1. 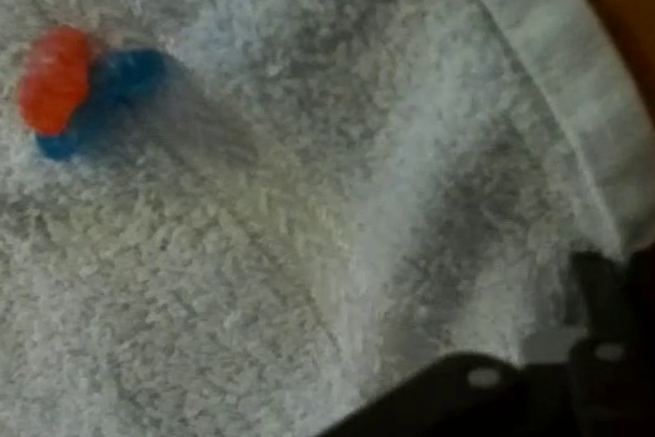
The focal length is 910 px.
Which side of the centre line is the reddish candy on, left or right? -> left
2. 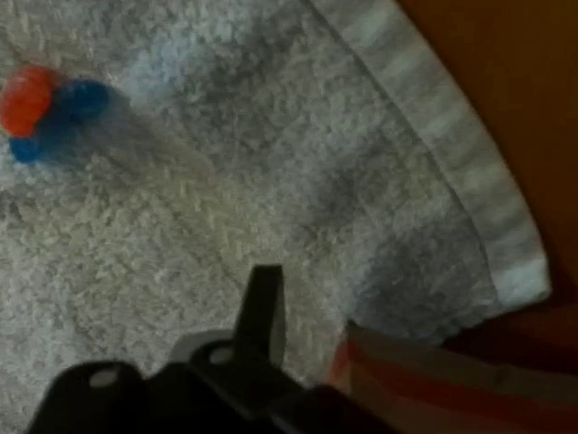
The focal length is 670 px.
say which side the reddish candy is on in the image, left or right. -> left
